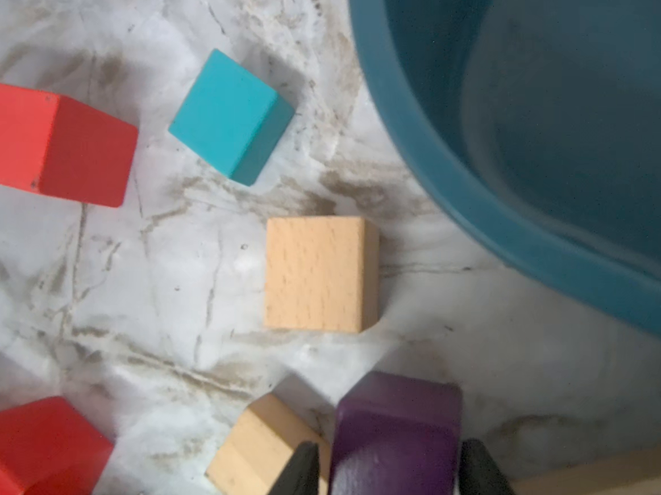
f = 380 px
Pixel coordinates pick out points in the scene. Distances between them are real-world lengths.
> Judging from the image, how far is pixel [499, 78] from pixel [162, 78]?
About 12.2 cm.
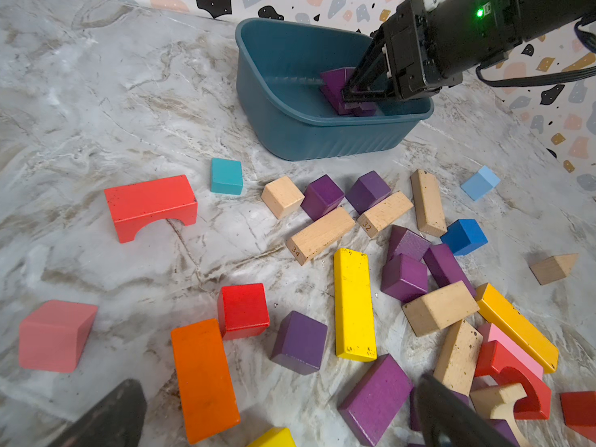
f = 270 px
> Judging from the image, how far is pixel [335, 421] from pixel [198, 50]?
About 40.6 cm.
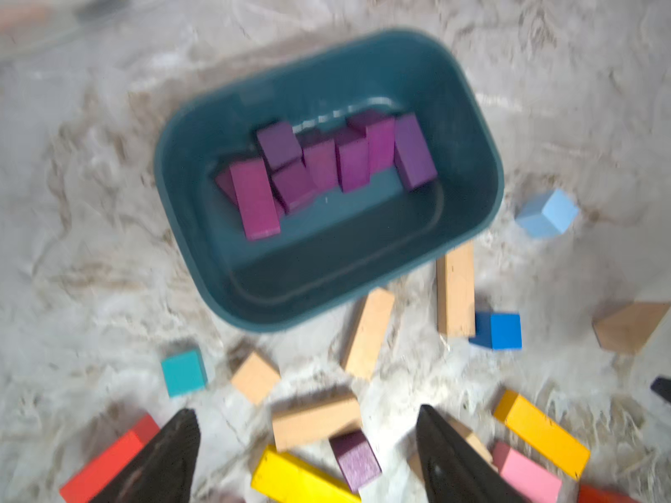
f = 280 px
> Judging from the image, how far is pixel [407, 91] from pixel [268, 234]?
About 17.5 cm.
